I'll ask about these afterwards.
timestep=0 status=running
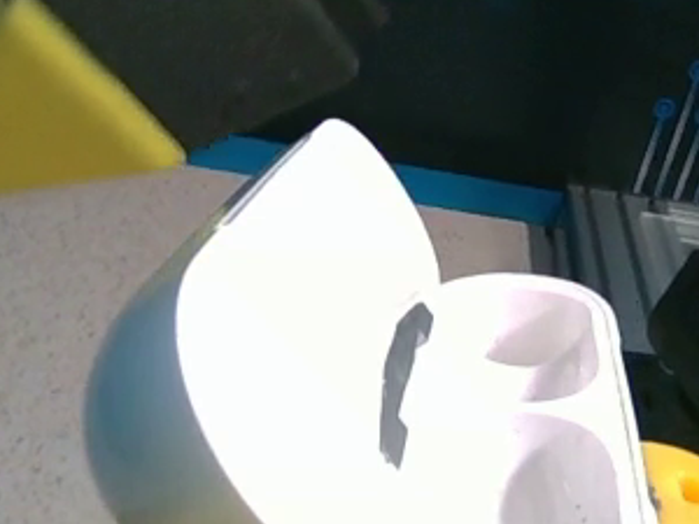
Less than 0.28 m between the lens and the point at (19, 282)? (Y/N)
N

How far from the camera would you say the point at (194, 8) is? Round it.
About 0.14 m

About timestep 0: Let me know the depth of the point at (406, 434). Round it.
About 0.07 m

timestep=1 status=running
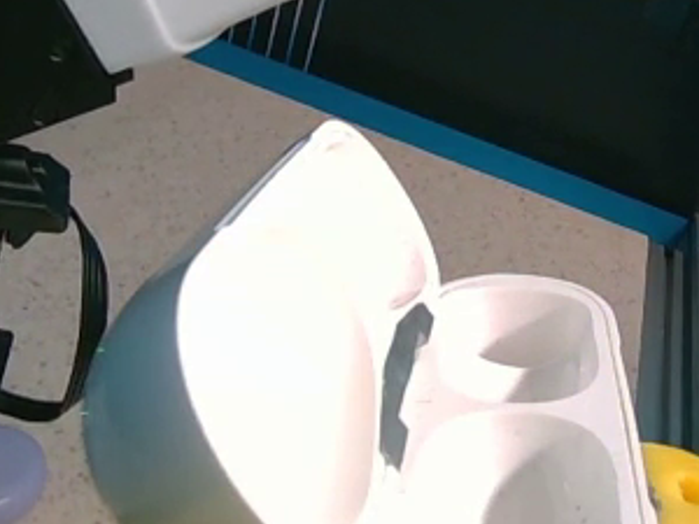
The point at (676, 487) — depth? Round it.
About 0.08 m

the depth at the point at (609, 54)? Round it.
About 0.71 m

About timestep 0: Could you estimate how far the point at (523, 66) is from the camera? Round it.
About 0.71 m

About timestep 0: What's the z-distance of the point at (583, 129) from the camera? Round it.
About 0.74 m

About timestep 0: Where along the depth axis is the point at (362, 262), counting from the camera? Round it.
About 0.08 m

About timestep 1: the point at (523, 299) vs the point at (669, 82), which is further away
The point at (669, 82)

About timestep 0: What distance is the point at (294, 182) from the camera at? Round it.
About 0.08 m

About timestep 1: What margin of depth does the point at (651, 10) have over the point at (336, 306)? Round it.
About 0.60 m

